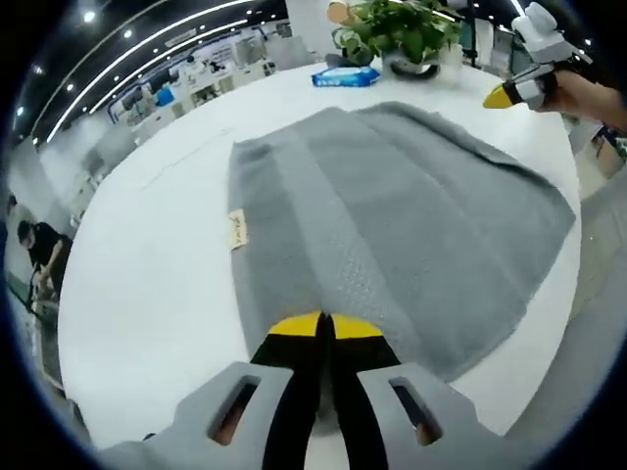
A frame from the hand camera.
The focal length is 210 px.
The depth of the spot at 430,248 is 13.2 cm.
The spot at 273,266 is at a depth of 15.3 cm.
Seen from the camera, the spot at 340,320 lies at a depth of 10.1 cm.
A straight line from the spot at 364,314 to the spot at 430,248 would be 6.5 cm long.
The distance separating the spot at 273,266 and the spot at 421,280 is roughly 10.6 cm.
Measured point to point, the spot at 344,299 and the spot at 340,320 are 2.6 cm apart.
